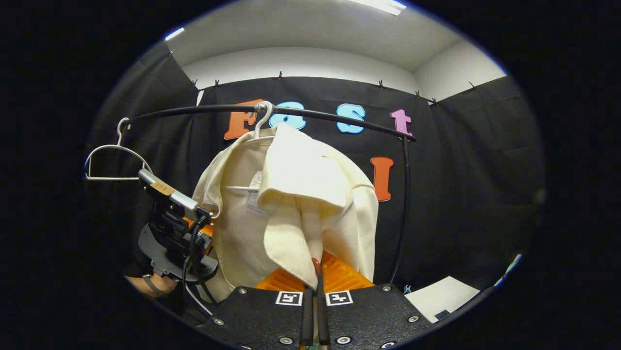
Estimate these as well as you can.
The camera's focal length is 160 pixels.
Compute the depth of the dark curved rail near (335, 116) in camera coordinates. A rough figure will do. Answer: approx. 34 cm
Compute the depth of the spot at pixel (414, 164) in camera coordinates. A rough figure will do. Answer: approx. 91 cm
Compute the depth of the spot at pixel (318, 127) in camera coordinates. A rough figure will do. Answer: approx. 94 cm
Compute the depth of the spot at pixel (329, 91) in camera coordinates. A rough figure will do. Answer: approx. 95 cm
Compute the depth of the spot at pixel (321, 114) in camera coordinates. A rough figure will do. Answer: approx. 33 cm
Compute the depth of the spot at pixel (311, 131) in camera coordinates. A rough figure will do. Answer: approx. 94 cm
